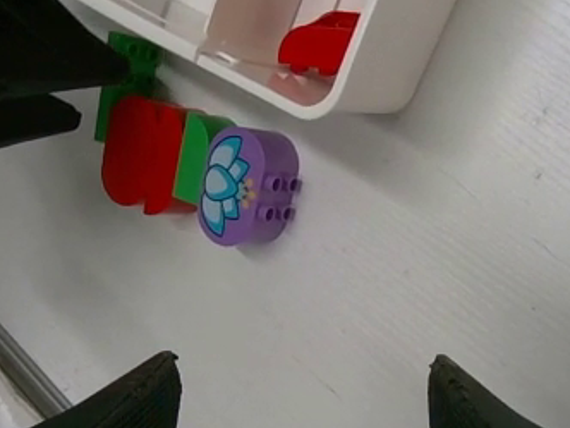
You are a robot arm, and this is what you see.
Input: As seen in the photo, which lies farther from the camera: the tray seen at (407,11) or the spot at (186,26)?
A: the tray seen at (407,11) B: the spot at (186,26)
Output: B
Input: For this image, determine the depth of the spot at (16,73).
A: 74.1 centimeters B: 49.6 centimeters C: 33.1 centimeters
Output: C
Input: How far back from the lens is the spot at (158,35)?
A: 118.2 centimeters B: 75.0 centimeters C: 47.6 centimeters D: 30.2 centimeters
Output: D
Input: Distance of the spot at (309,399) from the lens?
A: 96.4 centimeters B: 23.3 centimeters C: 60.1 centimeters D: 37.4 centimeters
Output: D
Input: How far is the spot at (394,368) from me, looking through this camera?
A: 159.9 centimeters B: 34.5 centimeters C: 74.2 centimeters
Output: B
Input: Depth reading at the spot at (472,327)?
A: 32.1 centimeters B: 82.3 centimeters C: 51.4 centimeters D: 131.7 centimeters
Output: A
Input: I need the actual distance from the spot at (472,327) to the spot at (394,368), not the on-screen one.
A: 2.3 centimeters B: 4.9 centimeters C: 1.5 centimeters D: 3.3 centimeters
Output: B
